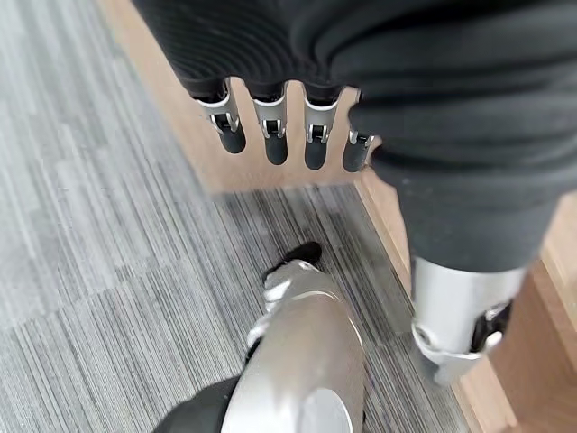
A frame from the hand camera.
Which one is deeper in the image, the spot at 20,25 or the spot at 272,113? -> The spot at 20,25.
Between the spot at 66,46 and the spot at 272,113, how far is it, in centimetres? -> 101.7 centimetres.
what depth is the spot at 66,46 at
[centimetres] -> 79.8 centimetres.
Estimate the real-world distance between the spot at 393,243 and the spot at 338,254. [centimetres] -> 15.5 centimetres.
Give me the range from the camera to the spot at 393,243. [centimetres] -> 78.4 centimetres.
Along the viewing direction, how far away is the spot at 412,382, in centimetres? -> 74.8 centimetres.
